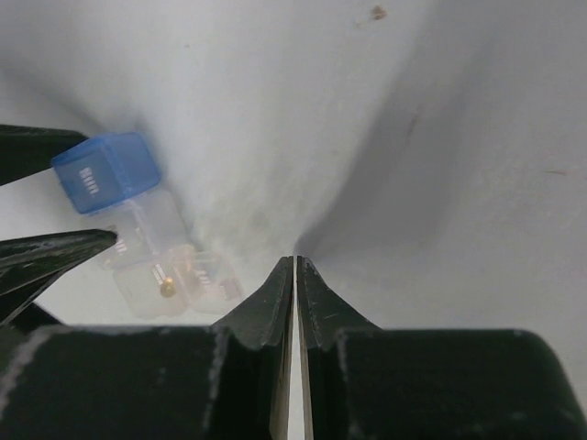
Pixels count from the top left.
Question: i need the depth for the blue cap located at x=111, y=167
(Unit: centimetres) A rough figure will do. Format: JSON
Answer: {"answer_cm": 14}

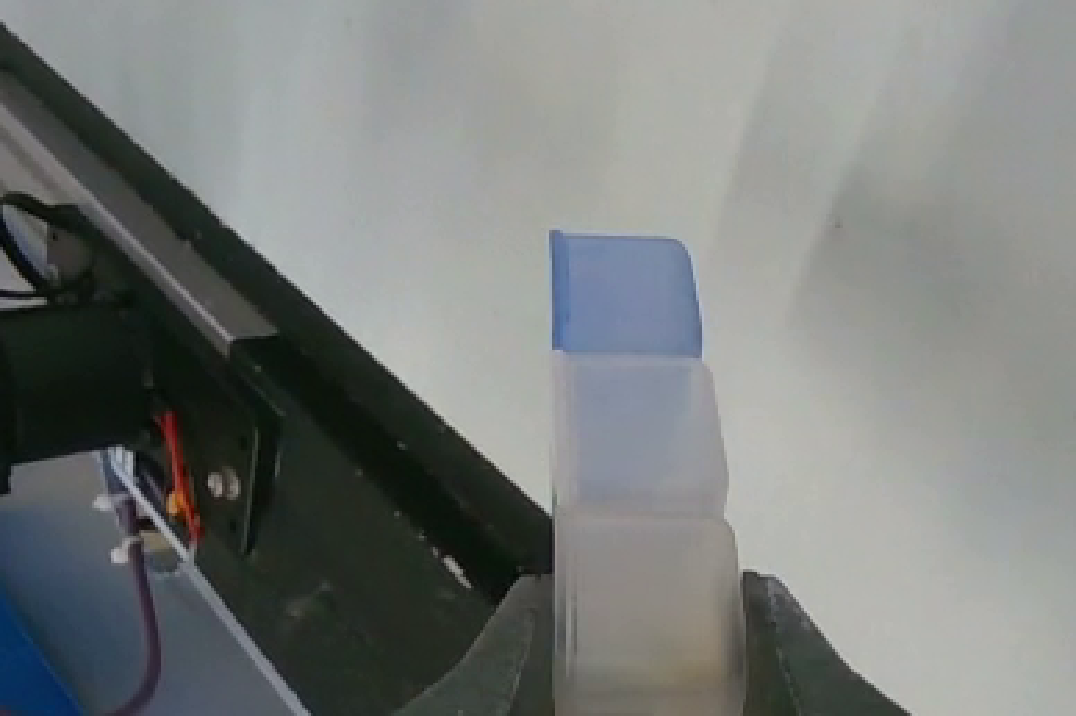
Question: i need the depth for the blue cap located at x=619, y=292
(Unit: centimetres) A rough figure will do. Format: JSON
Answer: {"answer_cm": 17}

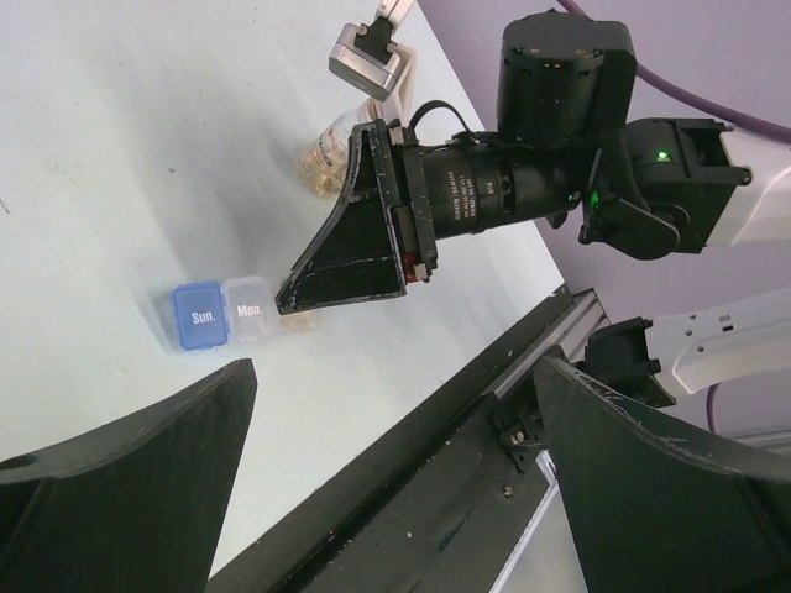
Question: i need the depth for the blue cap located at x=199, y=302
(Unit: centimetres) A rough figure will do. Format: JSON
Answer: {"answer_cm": 30}

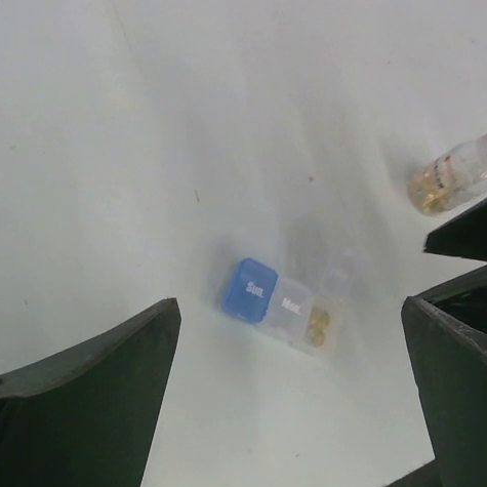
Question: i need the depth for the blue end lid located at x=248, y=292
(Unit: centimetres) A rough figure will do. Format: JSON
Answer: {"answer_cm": 26}

